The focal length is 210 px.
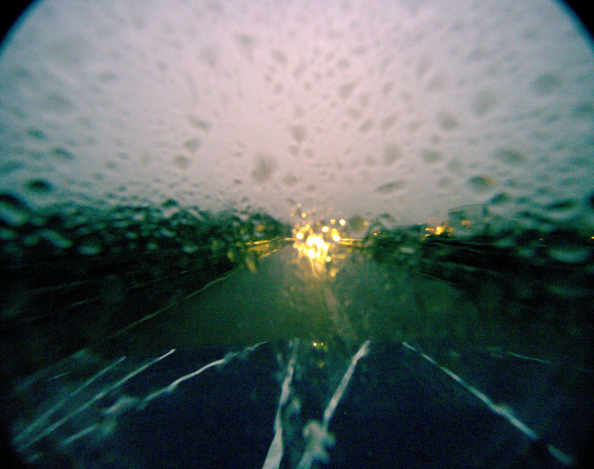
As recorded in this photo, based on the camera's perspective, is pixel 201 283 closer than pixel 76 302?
No

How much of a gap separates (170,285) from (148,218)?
89.1 m

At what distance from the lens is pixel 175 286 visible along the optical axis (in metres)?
7.09

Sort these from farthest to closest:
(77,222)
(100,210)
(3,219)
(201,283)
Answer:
1. (100,210)
2. (77,222)
3. (3,219)
4. (201,283)

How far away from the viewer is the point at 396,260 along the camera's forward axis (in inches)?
494

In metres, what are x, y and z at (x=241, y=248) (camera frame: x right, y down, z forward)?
(-3.97, 0.83, 14.60)

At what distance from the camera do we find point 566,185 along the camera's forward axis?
1.67 metres

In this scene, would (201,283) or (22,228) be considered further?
(22,228)

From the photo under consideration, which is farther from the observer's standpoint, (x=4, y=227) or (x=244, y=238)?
(x=4, y=227)

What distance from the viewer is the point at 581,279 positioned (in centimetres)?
405

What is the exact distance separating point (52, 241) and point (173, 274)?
86152mm

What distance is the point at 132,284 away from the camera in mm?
4753

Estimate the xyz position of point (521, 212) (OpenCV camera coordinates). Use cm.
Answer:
(1996, -216, 1868)

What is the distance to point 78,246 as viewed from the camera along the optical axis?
2588 inches

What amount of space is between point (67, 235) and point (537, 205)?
9931 centimetres

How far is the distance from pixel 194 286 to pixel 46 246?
86070 millimetres

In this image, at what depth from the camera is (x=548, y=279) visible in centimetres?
450

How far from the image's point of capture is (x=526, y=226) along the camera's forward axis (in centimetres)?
1872

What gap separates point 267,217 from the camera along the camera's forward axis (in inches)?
1630

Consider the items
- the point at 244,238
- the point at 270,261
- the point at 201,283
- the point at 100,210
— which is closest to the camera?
the point at 201,283

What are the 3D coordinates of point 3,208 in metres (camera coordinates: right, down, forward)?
(-79.24, -7.48, 56.11)

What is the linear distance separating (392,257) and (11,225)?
3378 inches

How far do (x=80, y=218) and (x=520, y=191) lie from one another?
100 meters
